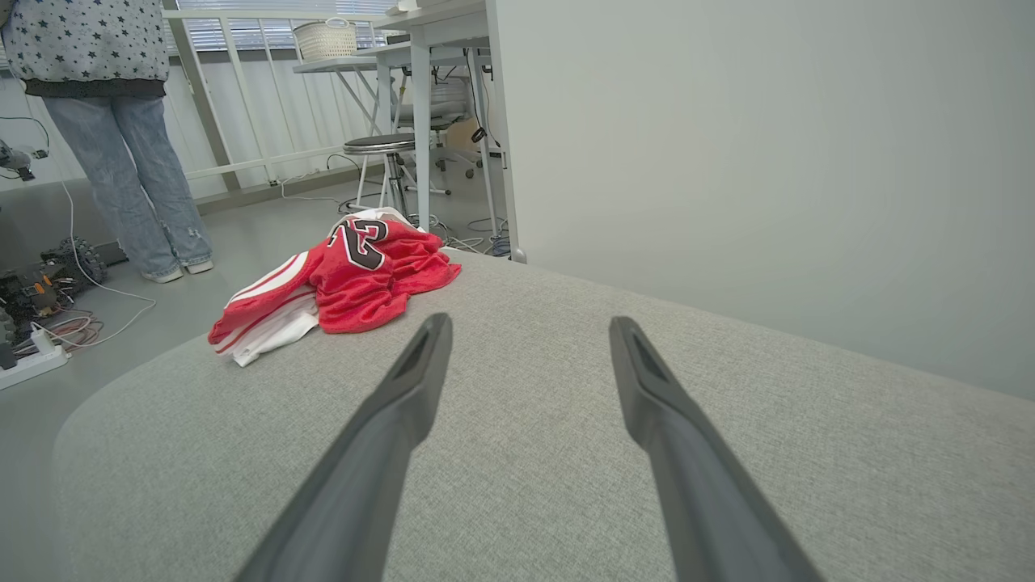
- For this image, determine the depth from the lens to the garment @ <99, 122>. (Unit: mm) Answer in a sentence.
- The distance from the camera to the garment @ <99, 122> is 1385 millimeters.
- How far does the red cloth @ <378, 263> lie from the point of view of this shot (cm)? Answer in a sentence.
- The red cloth @ <378, 263> lies at roughly 44.6 centimeters from the camera.
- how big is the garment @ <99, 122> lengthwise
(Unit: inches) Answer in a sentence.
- Measured along its longest side, the garment @ <99, 122> is about 28.3 inches.
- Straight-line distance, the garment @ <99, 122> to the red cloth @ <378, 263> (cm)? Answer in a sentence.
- The segment joining the garment @ <99, 122> and the red cloth @ <378, 263> has a length of 179.1 centimeters.
